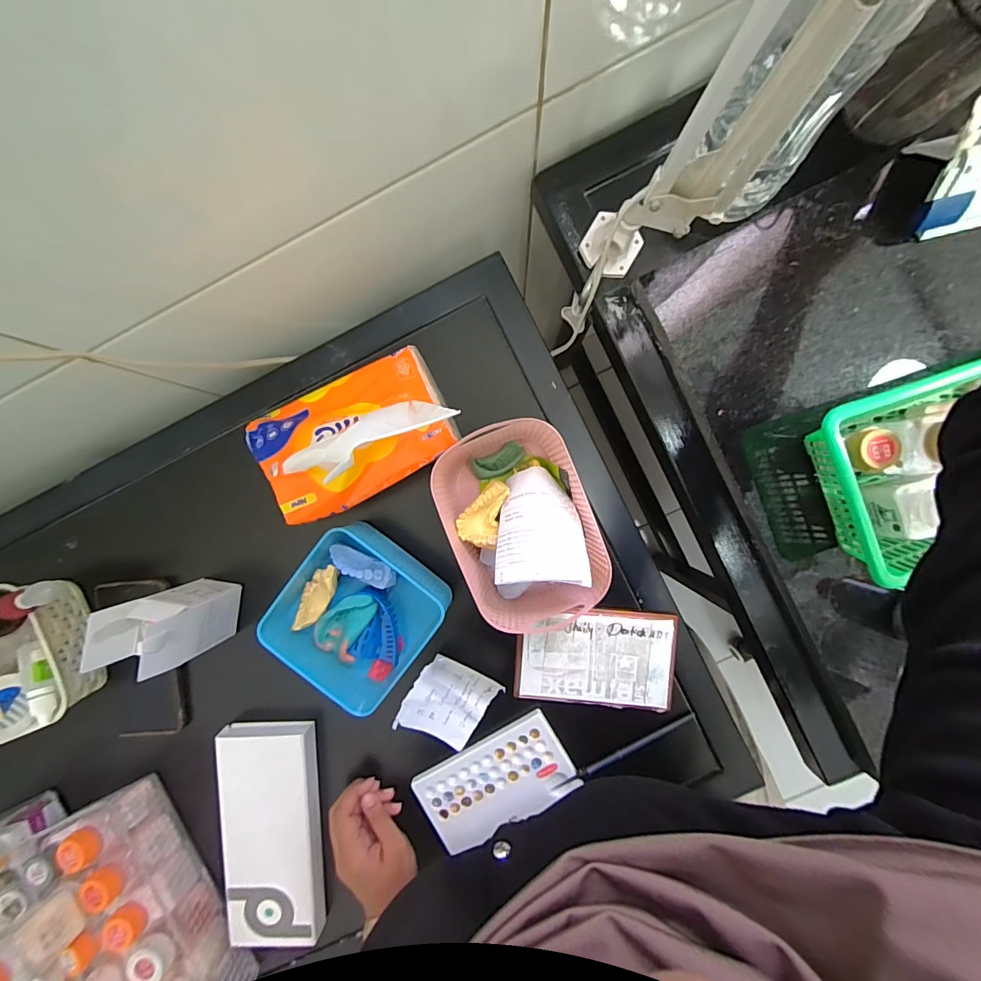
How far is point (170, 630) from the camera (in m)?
0.378
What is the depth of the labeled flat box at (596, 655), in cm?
43.4
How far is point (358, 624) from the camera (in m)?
0.390
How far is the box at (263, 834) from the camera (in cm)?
44.4
